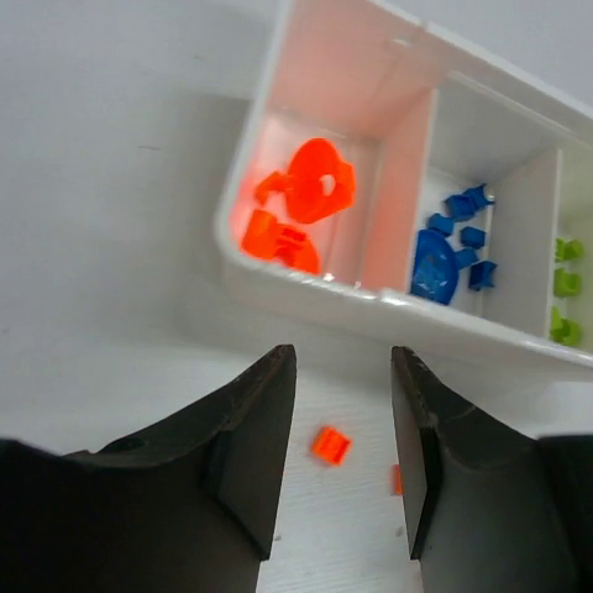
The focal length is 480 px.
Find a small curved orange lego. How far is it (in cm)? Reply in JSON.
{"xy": [318, 161], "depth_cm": 26.4}
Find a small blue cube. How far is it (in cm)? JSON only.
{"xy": [482, 271], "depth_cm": 30.8}
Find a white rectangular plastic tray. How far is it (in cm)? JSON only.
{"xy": [433, 117], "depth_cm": 24.9}
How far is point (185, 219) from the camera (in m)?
0.26
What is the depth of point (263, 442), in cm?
10.3
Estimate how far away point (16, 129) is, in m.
0.23
